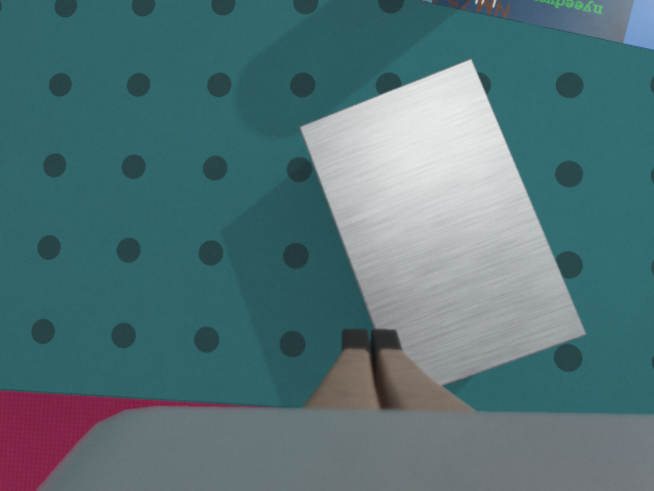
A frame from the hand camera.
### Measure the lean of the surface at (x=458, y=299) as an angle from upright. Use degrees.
90 degrees.

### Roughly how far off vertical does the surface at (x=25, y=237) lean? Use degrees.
90 degrees.

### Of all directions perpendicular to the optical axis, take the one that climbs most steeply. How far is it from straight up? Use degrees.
85 degrees.

